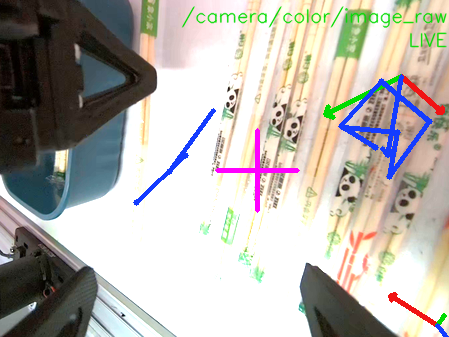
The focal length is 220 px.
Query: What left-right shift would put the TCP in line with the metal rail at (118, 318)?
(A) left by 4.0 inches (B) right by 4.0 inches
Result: A
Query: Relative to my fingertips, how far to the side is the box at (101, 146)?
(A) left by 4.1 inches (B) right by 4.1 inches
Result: A
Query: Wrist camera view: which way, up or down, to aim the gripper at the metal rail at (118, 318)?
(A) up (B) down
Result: B
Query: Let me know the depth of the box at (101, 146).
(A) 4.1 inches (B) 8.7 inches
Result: B
